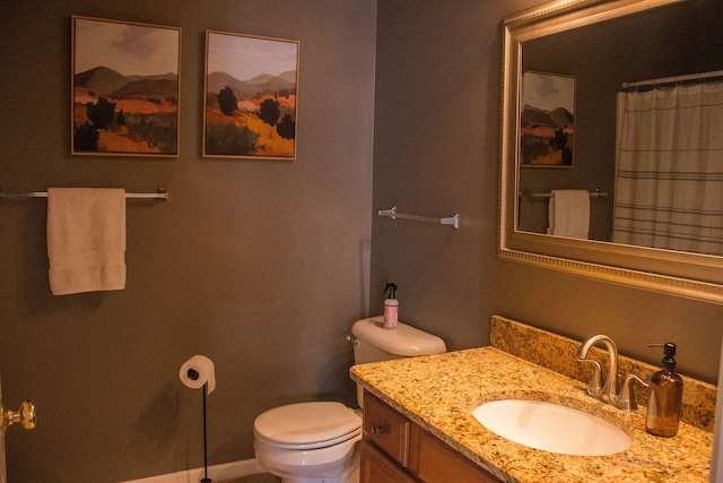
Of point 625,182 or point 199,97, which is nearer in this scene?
point 625,182

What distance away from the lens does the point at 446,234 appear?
243 cm

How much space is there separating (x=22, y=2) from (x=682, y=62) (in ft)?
7.38

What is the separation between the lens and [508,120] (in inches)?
81.9

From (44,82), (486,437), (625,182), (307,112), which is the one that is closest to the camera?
(486,437)

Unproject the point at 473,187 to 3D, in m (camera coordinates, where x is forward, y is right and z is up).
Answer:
(2.28, 0.40, 0.19)

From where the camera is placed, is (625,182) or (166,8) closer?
(625,182)

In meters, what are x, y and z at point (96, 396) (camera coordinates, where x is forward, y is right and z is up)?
(2.60, -1.09, -0.63)

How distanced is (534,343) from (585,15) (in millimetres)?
972

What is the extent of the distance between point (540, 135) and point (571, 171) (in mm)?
183

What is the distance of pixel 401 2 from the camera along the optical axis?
2730mm

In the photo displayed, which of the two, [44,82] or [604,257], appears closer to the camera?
[604,257]

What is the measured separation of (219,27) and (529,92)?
1363 millimetres

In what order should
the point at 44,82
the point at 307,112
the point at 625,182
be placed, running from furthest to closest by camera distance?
the point at 307,112 > the point at 44,82 > the point at 625,182

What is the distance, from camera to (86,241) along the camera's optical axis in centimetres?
244

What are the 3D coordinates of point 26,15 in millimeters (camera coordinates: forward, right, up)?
(2369, -1252, 845)

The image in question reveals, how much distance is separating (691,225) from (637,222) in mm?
152

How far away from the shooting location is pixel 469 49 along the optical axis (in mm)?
2285

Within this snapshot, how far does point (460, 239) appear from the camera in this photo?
92.7 inches

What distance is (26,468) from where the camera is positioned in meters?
2.51

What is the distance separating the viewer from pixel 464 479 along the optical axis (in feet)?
4.67

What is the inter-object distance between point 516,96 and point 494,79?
153 mm

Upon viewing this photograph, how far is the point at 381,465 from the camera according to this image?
69.5 inches
